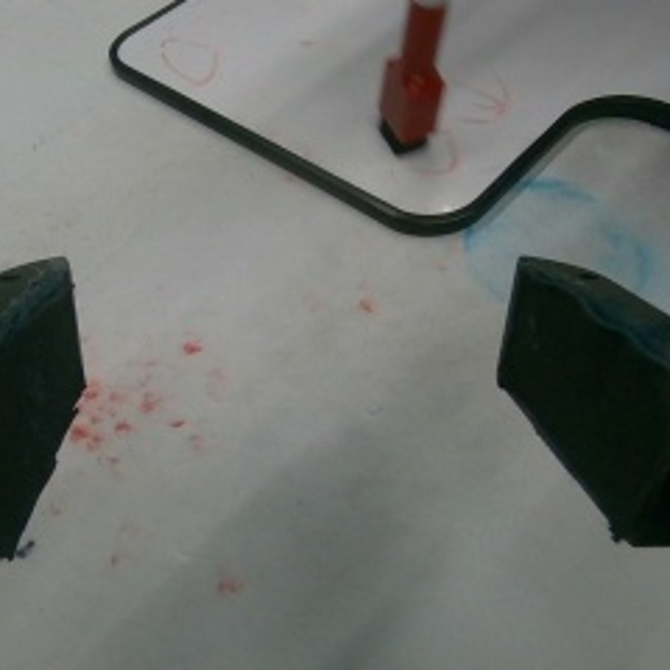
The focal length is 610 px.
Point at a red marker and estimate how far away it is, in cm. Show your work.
Location: (414, 85)
Opposite edges: (387, 75), (440, 77)
Apparent span = √((440 - 387)² + (77 - 75)²) = 53 px
True span ≈ 1.4 cm
Distance = focal length · true span / apparent span = 610 · 1.4 / 53 = 16.1 cm
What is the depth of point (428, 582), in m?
0.117
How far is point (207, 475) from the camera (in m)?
0.134
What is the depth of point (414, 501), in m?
0.126
